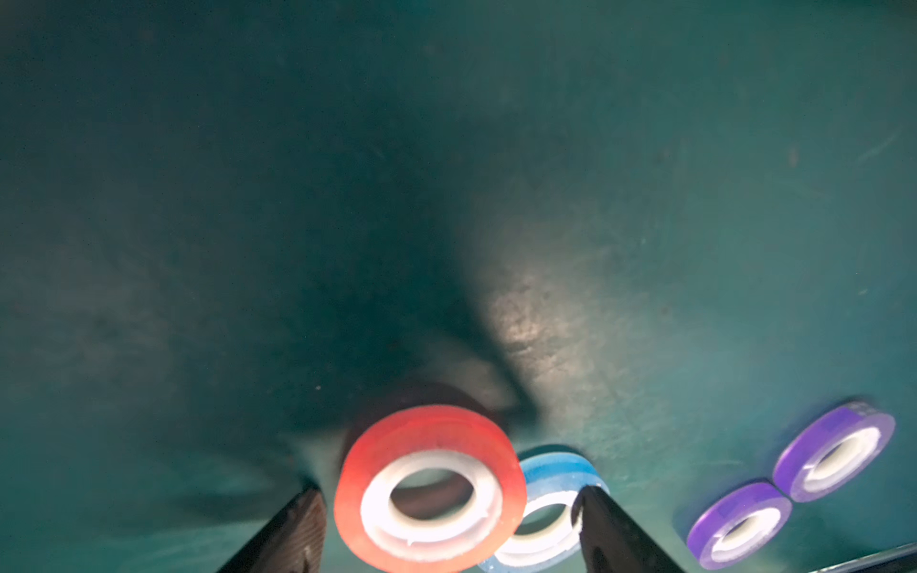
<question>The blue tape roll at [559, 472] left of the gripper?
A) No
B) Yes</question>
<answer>A)</answer>
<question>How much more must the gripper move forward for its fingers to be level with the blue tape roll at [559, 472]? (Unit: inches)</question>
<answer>0.4 inches</answer>
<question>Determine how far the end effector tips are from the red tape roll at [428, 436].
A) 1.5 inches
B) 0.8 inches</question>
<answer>B)</answer>
